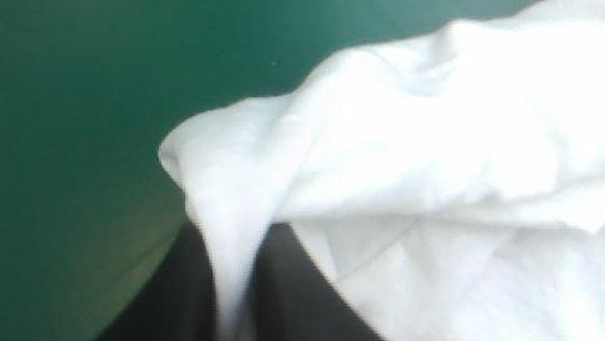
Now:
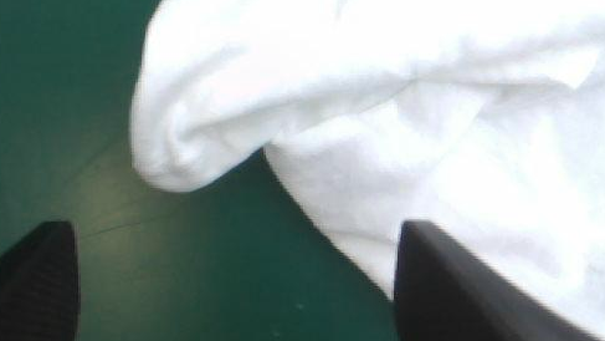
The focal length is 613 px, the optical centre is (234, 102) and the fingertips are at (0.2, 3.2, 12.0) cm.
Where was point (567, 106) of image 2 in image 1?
[596, 243]
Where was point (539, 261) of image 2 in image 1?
out of view
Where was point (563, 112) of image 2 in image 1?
[592, 250]
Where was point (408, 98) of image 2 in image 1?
[414, 240]
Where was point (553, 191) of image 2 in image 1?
out of view
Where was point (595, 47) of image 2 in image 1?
out of view
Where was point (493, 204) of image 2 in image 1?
out of view
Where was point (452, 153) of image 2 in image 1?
[466, 300]
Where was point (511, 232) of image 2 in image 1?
out of view
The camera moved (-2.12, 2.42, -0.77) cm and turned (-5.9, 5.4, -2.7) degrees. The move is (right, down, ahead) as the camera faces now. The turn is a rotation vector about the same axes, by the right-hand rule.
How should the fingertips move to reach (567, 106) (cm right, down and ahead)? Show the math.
Match in image 1: (596, 243)
Lens distortion: small
With the camera's turn undone = (596, 243) rotated by (5.9, -5.4, 2.7) degrees = (511, 187)
Parallax in y = 187 - 106 = 81 px
Pixels from centre = 187 - 102 = 85 px
Depth = (focal length * move down - pixels from centre * move ahead) / parallax = (613 * 2.42 - 85 * (-0.77)) / 81 = (1483.46 - (-65.45)) / 81 = 1548.91 / 81 = 19.1 cm
Right of the camera ~ 10.2 cm
Down from the camera ~ 0.1 cm
From the fingertips = (right, down, depth) - fingertips = (10.2, 0.1, 19.1) - (0.2, 3.2, 12.0) = (10.0, -3.1, 7.1) cm
Between the fingers? no
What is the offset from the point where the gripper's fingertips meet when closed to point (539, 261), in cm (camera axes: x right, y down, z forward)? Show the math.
Match in image 1: out of view, so can't triangulate
Depth by eye ~ 19.3 cm
Right of the camera = (x - centre x) * depth / focal length = (539 - 234) * 19.3 / 613 = 9.6 cm
Down from the camera = (y - centre y) * depth / focal length = (261 - 102) * 19.3 / 613 = 5.0 cm
From the fingertips = (right, down, depth) - fingertips = (9.6, 5.0, 19.3) - (0.2, 3.2, 12.0) = (9.4, 1.8, 7.3) cm
Between the fingers? no
